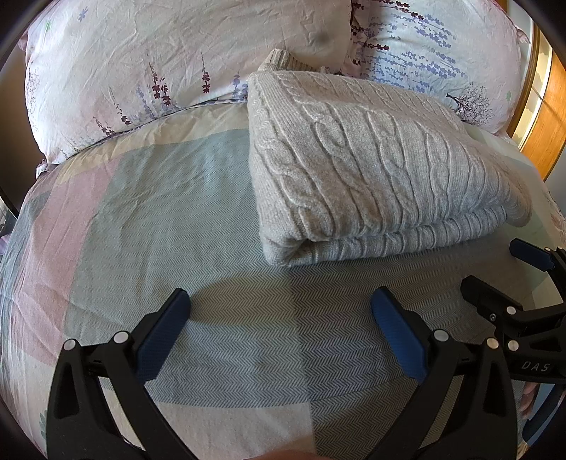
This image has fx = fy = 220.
Query: How far is the bed located at (x=105, y=219) from where the picture was taken? [cm]
Result: 15.5
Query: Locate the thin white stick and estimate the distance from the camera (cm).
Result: Not in frame
